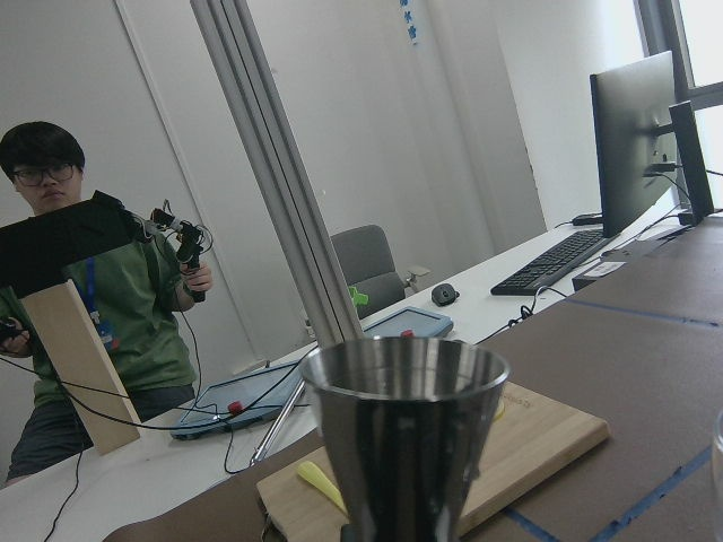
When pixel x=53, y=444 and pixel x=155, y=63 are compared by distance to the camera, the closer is pixel x=53, y=444.
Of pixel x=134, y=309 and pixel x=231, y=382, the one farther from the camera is pixel x=134, y=309.
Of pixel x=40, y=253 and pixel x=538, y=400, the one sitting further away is pixel x=40, y=253.
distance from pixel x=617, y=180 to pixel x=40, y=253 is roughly 1.19 m
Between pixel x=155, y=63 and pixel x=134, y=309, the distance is 1.36 m.
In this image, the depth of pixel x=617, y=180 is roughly 1.02 m.
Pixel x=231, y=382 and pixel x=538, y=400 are 0.85 m apart.
